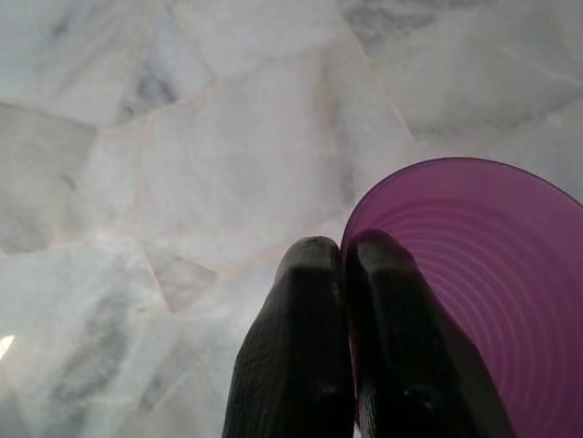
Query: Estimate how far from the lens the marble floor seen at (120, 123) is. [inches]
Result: Roughly 32.3 inches.
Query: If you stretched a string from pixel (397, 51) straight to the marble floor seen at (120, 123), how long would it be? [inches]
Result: Roughly 20.0 inches.
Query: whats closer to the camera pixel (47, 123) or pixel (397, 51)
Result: Pixel (397, 51).
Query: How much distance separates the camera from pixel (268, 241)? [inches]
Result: Roughly 28.6 inches.
